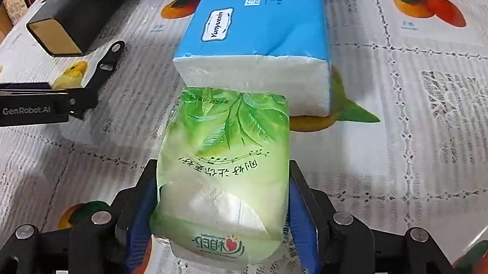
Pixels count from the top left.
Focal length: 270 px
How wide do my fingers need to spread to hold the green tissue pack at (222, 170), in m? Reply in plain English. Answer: The true width of the green tissue pack at (222, 170) is 0.052 metres.
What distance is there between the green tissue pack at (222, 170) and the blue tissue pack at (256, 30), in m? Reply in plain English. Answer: The 3D distance between the green tissue pack at (222, 170) and the blue tissue pack at (256, 30) comes to 0.079 metres.
